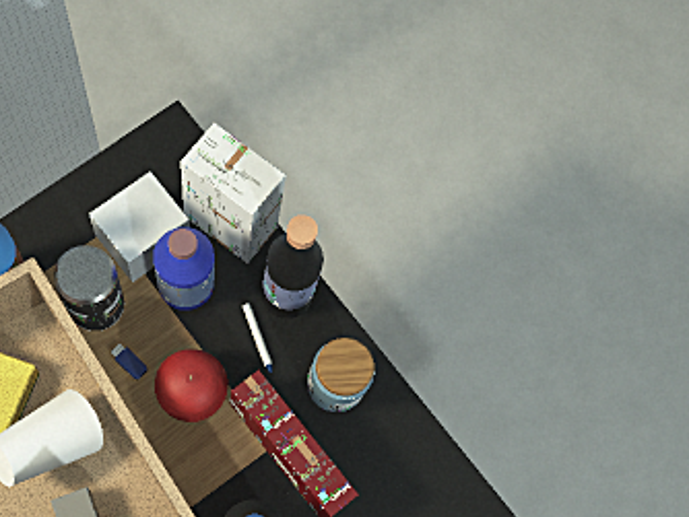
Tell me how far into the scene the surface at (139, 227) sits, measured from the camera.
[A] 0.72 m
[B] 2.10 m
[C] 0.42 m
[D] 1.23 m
D

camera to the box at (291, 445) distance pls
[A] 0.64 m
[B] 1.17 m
B

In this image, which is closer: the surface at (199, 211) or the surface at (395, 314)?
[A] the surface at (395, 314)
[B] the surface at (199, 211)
B

